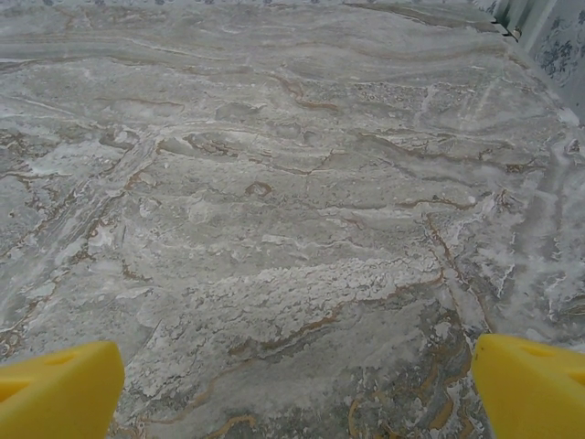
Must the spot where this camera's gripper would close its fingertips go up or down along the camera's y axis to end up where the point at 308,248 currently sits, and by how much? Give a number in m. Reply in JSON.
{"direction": "up", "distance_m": 0.021}

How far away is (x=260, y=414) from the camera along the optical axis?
13.7 centimetres

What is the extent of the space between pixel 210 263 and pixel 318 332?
0.06 meters

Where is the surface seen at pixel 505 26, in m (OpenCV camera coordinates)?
(0.242, -0.221, 0.405)

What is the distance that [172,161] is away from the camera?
0.22 m

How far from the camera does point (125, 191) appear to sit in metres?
0.21

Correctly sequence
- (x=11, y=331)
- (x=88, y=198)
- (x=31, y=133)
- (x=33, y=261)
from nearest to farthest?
(x=11, y=331) < (x=33, y=261) < (x=88, y=198) < (x=31, y=133)

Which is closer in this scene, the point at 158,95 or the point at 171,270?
the point at 171,270

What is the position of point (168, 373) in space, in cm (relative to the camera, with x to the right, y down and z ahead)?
(-5.1, 6.3, 14.6)

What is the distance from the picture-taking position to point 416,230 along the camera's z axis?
193mm

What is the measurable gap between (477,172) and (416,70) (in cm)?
12.0

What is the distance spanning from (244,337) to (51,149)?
181mm

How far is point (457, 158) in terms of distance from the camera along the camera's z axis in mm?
230

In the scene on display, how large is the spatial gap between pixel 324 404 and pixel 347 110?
196 millimetres

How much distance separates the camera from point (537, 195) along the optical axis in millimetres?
211

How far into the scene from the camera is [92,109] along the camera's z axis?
255 mm

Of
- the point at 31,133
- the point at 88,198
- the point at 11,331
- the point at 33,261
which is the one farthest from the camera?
the point at 31,133

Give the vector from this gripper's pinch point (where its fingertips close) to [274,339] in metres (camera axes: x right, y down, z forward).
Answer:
(-0.009, 0.017, 0.062)

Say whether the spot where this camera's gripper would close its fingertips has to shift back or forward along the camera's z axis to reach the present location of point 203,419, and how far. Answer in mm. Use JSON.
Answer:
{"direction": "forward", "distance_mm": 43}

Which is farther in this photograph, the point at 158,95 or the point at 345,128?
the point at 158,95

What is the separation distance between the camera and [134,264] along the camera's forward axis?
0.18m

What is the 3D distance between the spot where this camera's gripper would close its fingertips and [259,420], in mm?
61

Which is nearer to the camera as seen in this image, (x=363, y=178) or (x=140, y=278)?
(x=140, y=278)

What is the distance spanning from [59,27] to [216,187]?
266 millimetres

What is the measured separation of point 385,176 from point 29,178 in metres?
0.21

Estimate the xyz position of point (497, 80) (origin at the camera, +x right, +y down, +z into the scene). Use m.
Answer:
(0.167, -0.115, 0.290)

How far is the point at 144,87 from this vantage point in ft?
0.90
